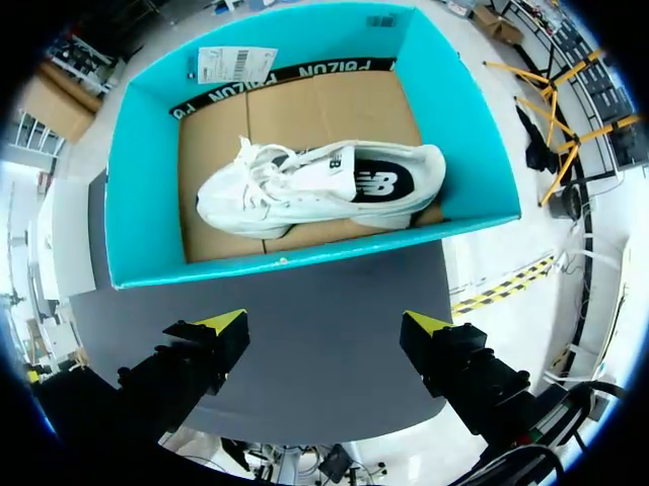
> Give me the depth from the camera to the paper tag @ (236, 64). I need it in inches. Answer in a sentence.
The distance from the camera to the paper tag @ (236, 64) is 8.2 in.
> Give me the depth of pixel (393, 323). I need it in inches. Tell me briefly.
The distance from the camera to pixel (393, 323) is 11.1 in.
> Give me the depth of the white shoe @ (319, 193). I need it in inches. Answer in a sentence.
The distance from the camera to the white shoe @ (319, 193) is 6.4 in.
